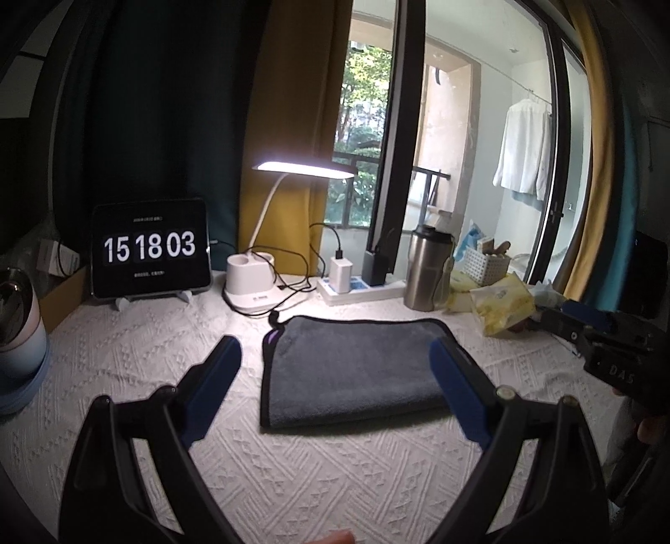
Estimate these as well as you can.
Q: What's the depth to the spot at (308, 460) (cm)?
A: Roughly 19.3cm.
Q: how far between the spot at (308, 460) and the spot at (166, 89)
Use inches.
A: They're about 24.2in apart.
